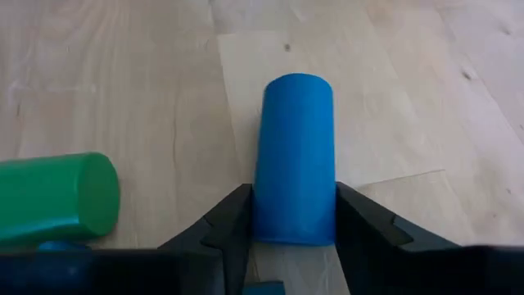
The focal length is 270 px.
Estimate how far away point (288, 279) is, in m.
0.100
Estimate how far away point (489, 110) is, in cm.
13.8
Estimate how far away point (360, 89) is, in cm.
13.8
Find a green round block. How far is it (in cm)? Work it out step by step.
Position in the image: (59, 189)
Edge pixels: (54, 156), (61, 239)
Span in the image = sqrt((61 - 54)^2 + (239 - 156)^2) = 83 px
Physical span: about 2.8 cm
Distance from the camera = focal length * physical span / span in the image = 270 * 2.8 / 83 = 9.1 cm
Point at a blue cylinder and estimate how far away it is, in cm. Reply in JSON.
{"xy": [293, 207], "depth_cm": 8.5}
